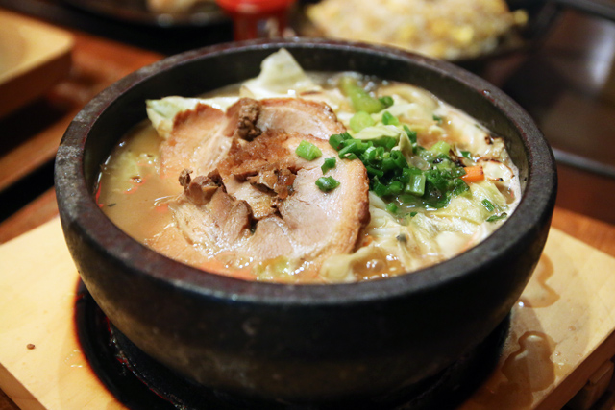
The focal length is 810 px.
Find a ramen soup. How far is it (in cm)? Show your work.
Pixel: (307, 177)
Opposite edges: (100, 177), (518, 182)
Apparent span = sqrt((518 - 100)^2 + (182 - 177)^2) = 418 px
Actual span: about 16.5 cm
Distance from the camera = focal length * actual span / apparent span = 810 * 16.5 / 418 = 32.0 cm
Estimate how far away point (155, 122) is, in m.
0.35
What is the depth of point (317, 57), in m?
0.39
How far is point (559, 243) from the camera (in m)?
0.36
